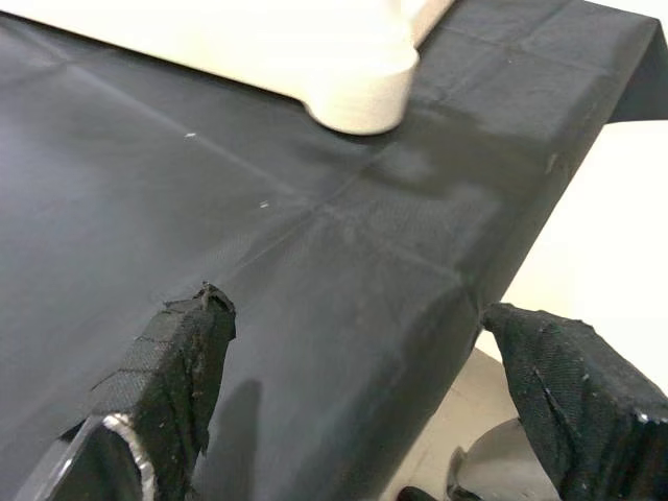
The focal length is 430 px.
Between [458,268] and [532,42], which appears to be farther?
[532,42]

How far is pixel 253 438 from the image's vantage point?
14.3 centimetres

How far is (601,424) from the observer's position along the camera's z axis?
6.6cm

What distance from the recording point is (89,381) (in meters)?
0.150

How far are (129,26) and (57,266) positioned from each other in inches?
7.25

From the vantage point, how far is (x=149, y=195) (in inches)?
8.40

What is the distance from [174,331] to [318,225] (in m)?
0.133

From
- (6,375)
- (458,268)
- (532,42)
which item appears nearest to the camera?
(6,375)

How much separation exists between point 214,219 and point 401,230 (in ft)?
0.301

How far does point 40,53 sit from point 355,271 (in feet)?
0.930

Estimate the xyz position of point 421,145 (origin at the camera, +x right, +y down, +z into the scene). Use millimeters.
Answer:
(50, -64, 256)

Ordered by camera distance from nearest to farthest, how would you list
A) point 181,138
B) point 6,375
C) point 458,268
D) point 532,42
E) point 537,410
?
1. point 537,410
2. point 6,375
3. point 458,268
4. point 181,138
5. point 532,42

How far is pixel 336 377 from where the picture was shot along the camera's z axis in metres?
0.160

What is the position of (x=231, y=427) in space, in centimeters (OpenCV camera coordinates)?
(-3.7, 6.1, 14.5)

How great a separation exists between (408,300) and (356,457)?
68 millimetres

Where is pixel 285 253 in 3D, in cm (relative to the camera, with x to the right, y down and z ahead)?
(-2.4, 0.1, 19.4)

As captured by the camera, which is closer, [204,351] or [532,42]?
[204,351]

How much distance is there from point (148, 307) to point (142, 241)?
0.122 feet

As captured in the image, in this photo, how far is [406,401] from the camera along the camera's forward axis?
0.163 m

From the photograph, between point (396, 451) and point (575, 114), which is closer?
point (396, 451)

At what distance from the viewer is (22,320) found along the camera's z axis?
0.533ft

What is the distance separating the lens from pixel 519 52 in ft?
1.146

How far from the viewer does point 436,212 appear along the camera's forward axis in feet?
0.721
